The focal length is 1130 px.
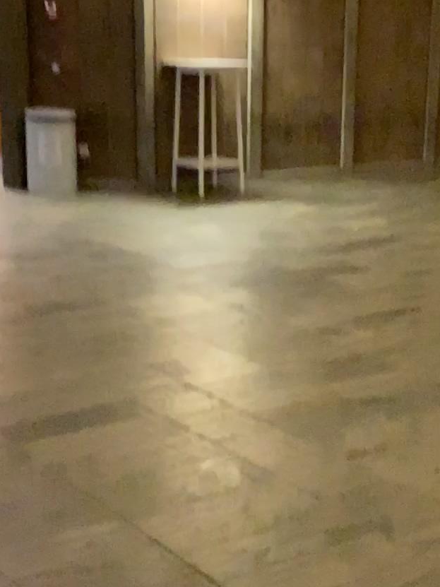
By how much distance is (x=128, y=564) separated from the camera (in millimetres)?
3306

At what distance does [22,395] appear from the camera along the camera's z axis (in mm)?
4767

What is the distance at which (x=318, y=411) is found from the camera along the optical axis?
4.57 m

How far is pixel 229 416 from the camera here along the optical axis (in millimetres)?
4521
